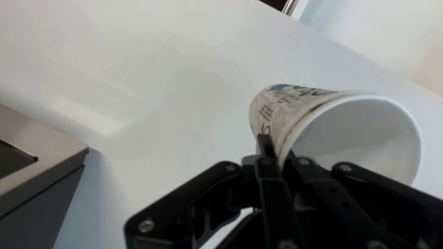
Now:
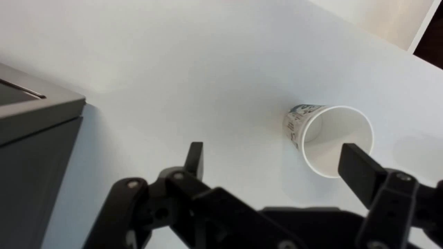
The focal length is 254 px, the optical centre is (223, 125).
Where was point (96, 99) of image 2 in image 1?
[101, 144]
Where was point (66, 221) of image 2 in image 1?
out of view
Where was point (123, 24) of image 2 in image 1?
[132, 68]
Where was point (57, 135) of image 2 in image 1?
[49, 197]
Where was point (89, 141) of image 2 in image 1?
[92, 186]
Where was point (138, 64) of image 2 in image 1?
[146, 111]
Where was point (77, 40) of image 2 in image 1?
[84, 83]
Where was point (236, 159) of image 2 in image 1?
hidden
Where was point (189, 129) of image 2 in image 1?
hidden
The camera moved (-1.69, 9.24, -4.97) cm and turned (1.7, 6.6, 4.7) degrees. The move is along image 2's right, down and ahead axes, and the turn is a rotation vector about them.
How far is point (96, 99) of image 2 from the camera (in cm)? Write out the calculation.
Same point in image 1: (101, 144)
Lens distortion: small
With the camera's turn undone = (101, 144) rotated by (-1.7, -6.6, -4.7) degrees = (65, 165)
Shift in y = 165 - 99 = 66 px
Pixels from centre = 165 - 125 = 40 px
Depth = (focal length * move down - pixels from centre * move ahead) / shift = (254 * 9.24 - 40 * (-4.97)) / 66 = (2346.96 - (-198.8)) / 66 = 2545.76 / 66 = 38.6 cm
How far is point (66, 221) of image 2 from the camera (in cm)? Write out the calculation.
Same point in image 1: out of view, so can't triangulate
Estimated depth ~ 42.6 cm
